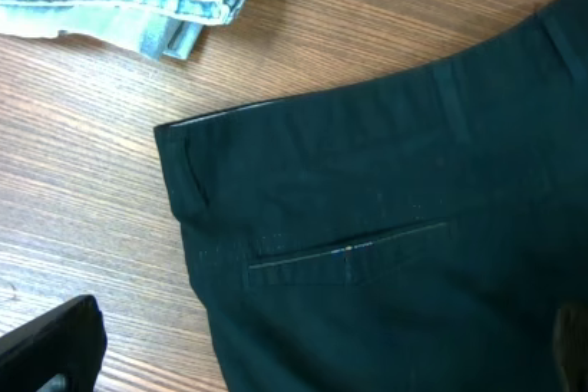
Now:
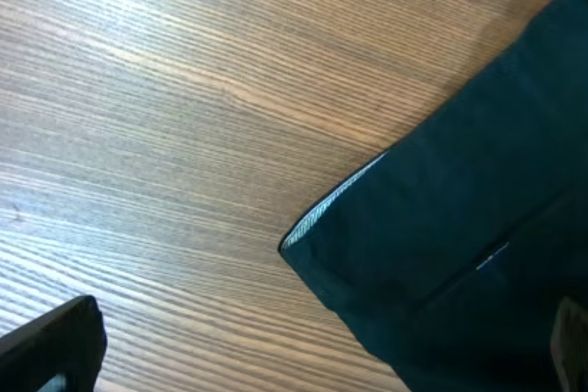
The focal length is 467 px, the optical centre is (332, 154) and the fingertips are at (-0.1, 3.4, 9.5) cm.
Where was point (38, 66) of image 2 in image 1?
[47, 154]
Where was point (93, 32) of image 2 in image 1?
[102, 123]
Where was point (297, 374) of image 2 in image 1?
out of view
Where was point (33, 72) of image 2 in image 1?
[43, 159]
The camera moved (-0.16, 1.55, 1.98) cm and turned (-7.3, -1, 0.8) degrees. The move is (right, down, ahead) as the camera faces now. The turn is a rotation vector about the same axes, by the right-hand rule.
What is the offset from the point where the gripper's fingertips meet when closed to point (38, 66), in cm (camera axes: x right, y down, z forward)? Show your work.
In image 1: (47, 154)
Lens distortion: small
With the camera's turn undone = (47, 154) rotated by (7.3, 1, -0.8) degrees = (56, 98)
Shift in y = 98 - 66 = 32 px
Pixels from centre = 98 - 154 = -56 px
Depth = (focal length * move down - pixels from centre * move ahead) / shift = (467 * 1.55 - (-56) * 1.98) / 32 = (723.85 - (-110.88)) / 32 = 834.73 / 32 = 26.1 cm
Right of the camera: about -16.6 cm
Down from the camera: about -5.0 cm
Offset = (right, down, depth) - fingertips = (-16.6, -5.0, 26.1) - (-0.1, 3.4, 9.5) = (-16.5, -8.4, 16.6) cm
Is that point where the fingertips would close? no
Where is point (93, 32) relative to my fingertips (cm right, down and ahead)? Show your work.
In image 1: (102, 123)
Lens distortion: small
With the camera's turn undone = (102, 123) rotated by (7.3, 1, -0.8) degrees = (108, 66)
Shift in y = 66 - 32 = 34 px
Pixels from centre = 66 - 154 = -88 px
Depth = (focal length * move down - pixels from centre * move ahead) / shift = (467 * 1.55 - (-88) * 1.98) / 34 = (723.85 - (-174.24)) / 34 = 898.09 / 34 = 26.4 cm
Right of the camera = (x - centre x) * depth / focal length = (93 - 332) * 26.4 / 467 = -13.5 cm
Down from the camera = (y - centre y) * depth / focal length = (32 - 154) * 26.4 / 467 = -6.9 cm
Offset = (right, down, depth) - fingertips = (-13.5, -6.9, 26.4) - (-0.1, 3.4, 9.5) = (-13.4, -10.3, 16.9) cm
Is that point where the fingertips would close? no
